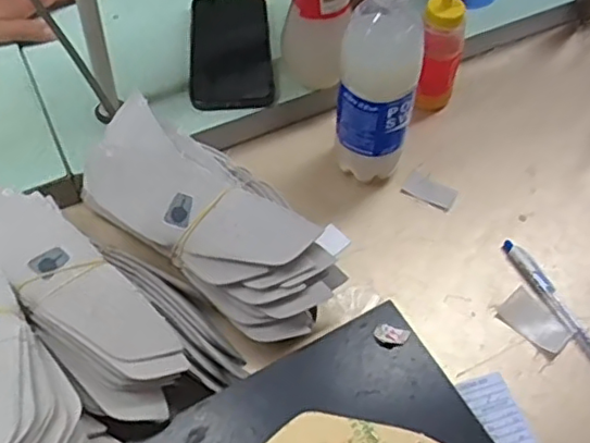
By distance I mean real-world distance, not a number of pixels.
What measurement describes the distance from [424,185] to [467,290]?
0.361 ft

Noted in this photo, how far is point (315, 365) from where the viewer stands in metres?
0.478

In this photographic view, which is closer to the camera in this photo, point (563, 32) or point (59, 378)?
point (59, 378)

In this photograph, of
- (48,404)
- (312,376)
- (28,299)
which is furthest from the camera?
(312,376)

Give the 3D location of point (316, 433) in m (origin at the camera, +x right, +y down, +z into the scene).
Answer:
(0.015, 0.142, 0.453)

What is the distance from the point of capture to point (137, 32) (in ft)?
2.270

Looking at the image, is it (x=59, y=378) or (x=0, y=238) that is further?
(x=0, y=238)

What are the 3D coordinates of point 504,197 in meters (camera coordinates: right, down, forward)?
(0.193, -0.022, 0.599)

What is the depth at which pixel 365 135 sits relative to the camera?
550 mm

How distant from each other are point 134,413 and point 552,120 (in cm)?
49.0

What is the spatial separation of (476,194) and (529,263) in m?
0.085

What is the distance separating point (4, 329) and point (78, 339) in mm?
43

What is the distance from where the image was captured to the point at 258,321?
46.5 cm

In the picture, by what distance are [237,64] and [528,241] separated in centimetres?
58.6

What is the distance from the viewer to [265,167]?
609 millimetres

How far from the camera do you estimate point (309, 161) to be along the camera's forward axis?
61.5 centimetres

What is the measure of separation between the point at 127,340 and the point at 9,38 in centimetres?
39.2

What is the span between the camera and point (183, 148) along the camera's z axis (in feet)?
1.618

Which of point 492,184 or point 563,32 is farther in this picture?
point 563,32

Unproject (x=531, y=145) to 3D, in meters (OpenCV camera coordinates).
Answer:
(0.234, -0.075, 0.640)

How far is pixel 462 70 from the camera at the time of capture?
2.283 ft

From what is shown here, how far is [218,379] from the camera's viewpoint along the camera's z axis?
47.9 centimetres

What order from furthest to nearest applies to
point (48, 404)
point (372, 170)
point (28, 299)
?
point (372, 170), point (28, 299), point (48, 404)
